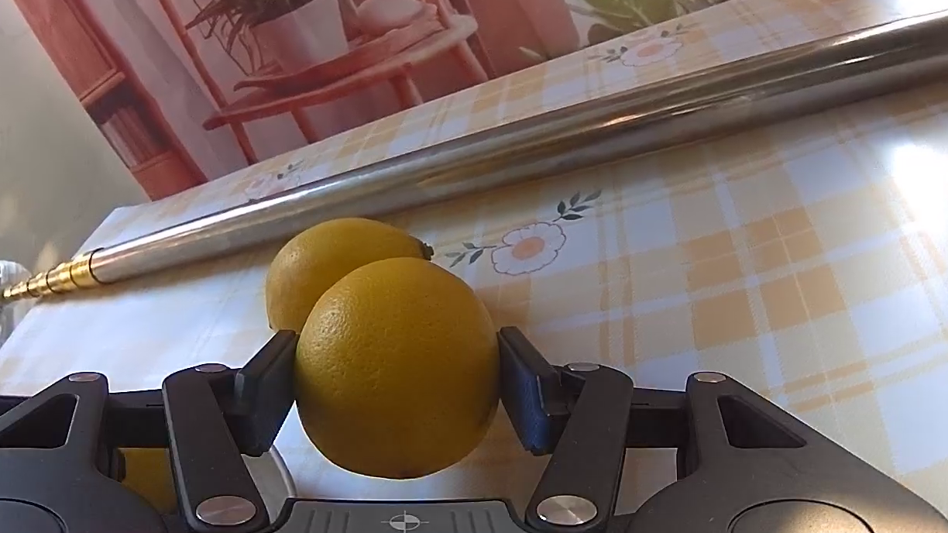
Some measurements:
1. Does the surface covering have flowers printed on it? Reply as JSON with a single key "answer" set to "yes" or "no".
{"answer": "yes"}
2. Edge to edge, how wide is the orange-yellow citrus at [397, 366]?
45 millimeters
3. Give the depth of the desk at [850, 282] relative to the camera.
132 millimeters
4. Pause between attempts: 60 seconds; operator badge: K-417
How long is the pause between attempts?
60 seconds
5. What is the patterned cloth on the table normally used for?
It is normally used to cover and protect a table and make it look nicer.
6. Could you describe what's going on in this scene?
A black two-fingered gripper is positioned around a round yellow fruit, with another yellow fruit just behind it. They are on a surface with a checked, floral covering, and a long shiny metal tube stretches across behind them. In the background is a colourful picture showing a potted plant on a reddish piece of furniture.
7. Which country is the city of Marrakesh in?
Marrakesh is in Morocco.
